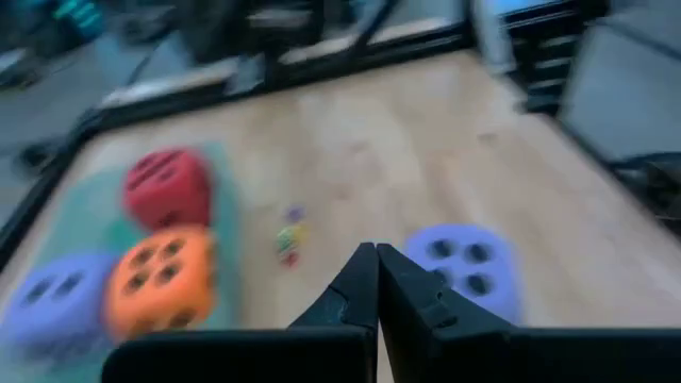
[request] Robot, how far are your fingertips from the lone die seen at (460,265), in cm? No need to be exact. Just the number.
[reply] 15
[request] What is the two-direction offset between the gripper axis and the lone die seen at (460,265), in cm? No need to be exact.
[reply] 7 right; 7 down
